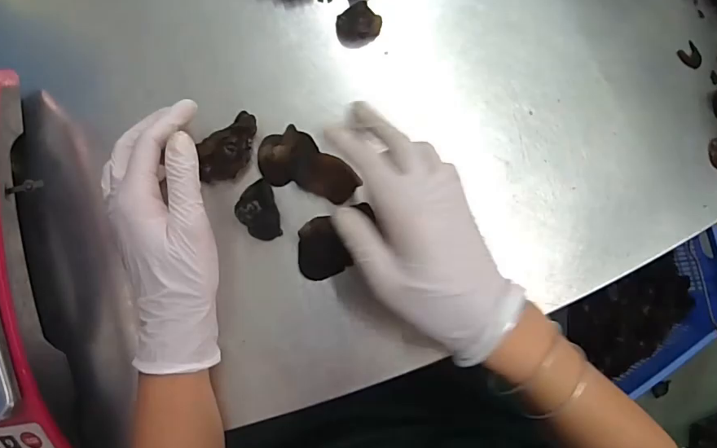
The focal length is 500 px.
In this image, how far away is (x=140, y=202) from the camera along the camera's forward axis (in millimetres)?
264

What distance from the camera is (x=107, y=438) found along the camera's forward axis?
1.048 ft

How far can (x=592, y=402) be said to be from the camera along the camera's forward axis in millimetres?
274

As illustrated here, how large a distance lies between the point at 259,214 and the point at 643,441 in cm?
30.0

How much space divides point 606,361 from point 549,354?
82.5 cm

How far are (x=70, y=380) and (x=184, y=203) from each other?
155 mm

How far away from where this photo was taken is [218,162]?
0.311m

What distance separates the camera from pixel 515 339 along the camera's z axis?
0.268 metres

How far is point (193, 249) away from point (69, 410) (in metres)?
0.155

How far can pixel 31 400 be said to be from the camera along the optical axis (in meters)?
0.232

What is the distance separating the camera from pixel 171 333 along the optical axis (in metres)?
0.268

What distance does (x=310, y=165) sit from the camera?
0.313m

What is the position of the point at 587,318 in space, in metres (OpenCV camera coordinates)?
(0.481, 0.192, 0.953)

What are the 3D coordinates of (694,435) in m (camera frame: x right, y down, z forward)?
(1.003, 0.597, 1.117)

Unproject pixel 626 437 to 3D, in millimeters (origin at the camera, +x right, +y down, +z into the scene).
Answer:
(178, 134, 269)

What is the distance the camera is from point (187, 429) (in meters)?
0.268
